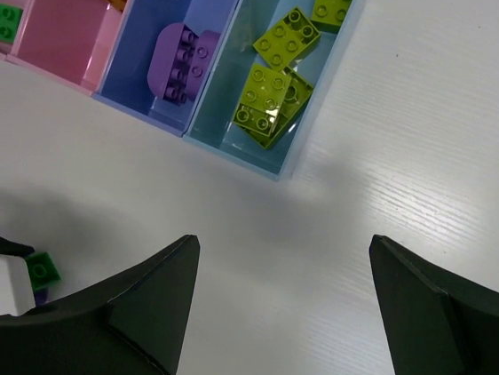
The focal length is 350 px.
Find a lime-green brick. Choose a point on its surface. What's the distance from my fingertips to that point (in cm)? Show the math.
Where the fingertips would meet: pixel (284, 242), depth: about 14.9 cm
Lime-green brick: pixel (290, 40), depth: about 27.7 cm
Forward = object depth - fingertip depth = 27.7 - 14.9 = 12.8 cm
Right of the fingertips: about 0.3 cm
Down from the fingertips: about -14.2 cm
Straight-line distance = sqrt(forward^2 + right^2 + down^2) = sqrt(12.8^2 + 0.3^2 + (-14.2)^2) = 19.1 cm
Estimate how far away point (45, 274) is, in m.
0.326
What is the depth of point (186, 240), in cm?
13.4
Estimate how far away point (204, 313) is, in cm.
32.4
